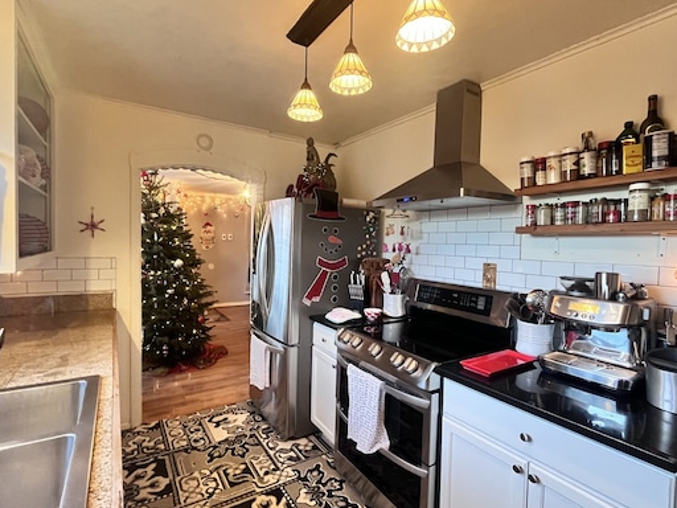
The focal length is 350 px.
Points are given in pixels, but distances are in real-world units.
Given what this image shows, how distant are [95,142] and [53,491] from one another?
228cm

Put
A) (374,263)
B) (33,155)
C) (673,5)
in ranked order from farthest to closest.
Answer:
(374,263) → (33,155) → (673,5)

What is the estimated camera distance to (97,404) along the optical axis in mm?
1175

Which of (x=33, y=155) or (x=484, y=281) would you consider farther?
(x=484, y=281)

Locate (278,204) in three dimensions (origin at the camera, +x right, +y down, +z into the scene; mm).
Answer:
(-445, -364, 2603)

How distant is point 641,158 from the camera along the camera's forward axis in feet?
4.76

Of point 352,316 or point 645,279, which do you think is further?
point 352,316

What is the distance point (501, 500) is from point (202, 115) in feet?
9.79

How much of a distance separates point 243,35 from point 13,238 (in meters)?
1.30

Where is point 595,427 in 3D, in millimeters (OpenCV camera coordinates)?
(769, 521, 1075)

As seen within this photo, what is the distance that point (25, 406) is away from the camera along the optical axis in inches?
48.5

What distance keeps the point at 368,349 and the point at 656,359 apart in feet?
3.80

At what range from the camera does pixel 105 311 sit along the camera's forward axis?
8.19 ft

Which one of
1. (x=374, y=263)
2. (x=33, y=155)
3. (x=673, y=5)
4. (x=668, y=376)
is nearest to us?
(x=668, y=376)

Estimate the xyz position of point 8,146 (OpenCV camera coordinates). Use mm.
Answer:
(-1238, -404, 1315)

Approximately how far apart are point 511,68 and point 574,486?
1.95 m

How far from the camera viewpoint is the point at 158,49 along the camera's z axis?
1837mm

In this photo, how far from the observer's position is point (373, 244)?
114 inches

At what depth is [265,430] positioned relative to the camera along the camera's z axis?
264 cm

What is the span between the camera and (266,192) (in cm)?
313

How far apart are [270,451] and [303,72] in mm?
2412

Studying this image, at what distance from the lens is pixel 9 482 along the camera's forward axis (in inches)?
35.6

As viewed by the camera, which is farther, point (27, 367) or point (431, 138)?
point (431, 138)
